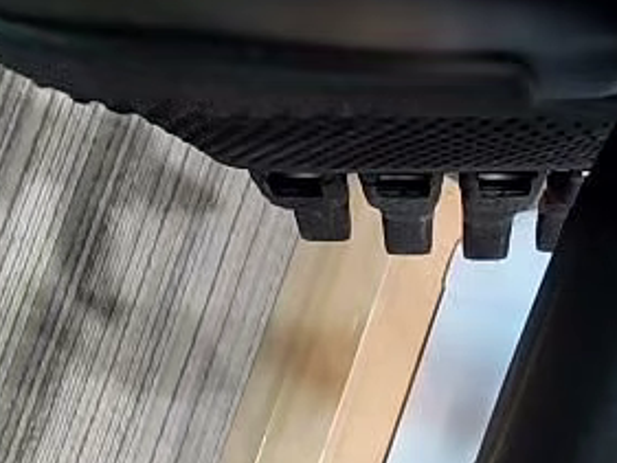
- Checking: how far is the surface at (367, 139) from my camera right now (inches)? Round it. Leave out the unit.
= 4
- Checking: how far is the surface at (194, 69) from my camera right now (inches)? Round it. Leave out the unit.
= 3
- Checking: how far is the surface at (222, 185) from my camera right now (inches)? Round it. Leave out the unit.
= 26
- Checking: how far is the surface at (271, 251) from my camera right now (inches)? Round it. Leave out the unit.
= 27
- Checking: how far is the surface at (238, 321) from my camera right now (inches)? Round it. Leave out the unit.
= 27
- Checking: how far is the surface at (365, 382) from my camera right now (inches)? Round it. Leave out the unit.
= 22
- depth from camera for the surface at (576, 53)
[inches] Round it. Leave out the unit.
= 2
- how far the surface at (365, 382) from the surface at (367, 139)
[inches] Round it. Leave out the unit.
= 19
